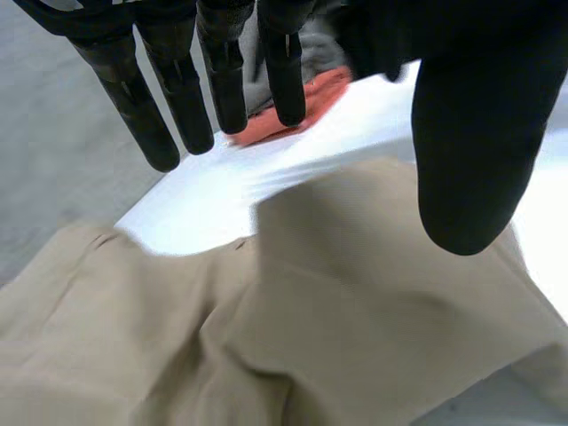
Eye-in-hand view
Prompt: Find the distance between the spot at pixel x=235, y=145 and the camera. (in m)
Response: 0.764 m

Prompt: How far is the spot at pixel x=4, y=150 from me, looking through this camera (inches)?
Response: 23.4 in

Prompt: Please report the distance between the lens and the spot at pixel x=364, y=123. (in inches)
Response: 21.0 in

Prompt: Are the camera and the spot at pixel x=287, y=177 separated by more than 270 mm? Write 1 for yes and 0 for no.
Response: 1

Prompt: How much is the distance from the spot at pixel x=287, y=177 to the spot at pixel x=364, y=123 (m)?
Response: 0.149 m

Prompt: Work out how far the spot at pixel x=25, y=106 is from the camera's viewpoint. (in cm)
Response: 62.5 cm

